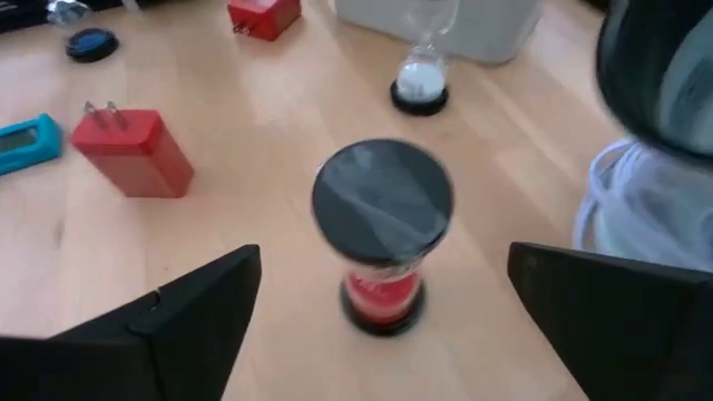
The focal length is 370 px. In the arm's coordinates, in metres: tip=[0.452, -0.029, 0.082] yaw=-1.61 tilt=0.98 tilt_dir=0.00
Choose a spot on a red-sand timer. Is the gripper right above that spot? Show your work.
Red-sand timer: at (382, 191)
Going straight down, the gripper lands at: (390, 261)
Error right in the image ≈ -0.001 m
Error up in the image ≈ 0.022 m
Image right, in the arm's axes = (cos(yaw), sin(yaw)) = (cos(-1.61), sin(-1.61)) = (-0.039, -0.999)
Image up, in the arm's axes = (-sin(yaw), cos(yaw)) = (0.999, -0.039)
Move = error right × image right + error up × image up = -0.001 × (-0.039, -0.999) + 0.022 × (0.999, -0.039) = (0.022, 0.000) m
New position = tip + move = (0.452, -0.029) + (0.022, 0.000) = (0.474, -0.029) m
Distance to move = √(0.022² + 0.000²) = 0.022 m
Lined up (within 0.02 m)? 0.022 ≥ 0.02, so no
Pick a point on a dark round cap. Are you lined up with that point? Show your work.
Dark round cap: at (93, 43)
Going straight down, the gripper lands at: (390, 261)
Error right in the image ≈ -0.262 m
Error up in the image ≈ 0.265 m
Image right, in the arm's axes = (cos(yaw), sin(yaw)) = (cos(-1.61), sin(-1.61)) = (-0.039, -0.999)
Image up, in the arm's axes = (-sin(yaw), cos(yaw)) = (0.999, -0.039)
Move = error right × image right + error up × image up = -0.262 × (-0.039, -0.999) + 0.265 × (0.999, -0.039) = (0.275, 0.251) m
New position = tip + move = (0.452, -0.029) + (0.275, 0.251) = (0.727, 0.222) m
Distance to move = √(0.275² + 0.251²) = 0.372 m
Lined up (within 0.02 m)? 0.372 ≥ 0.02, so no
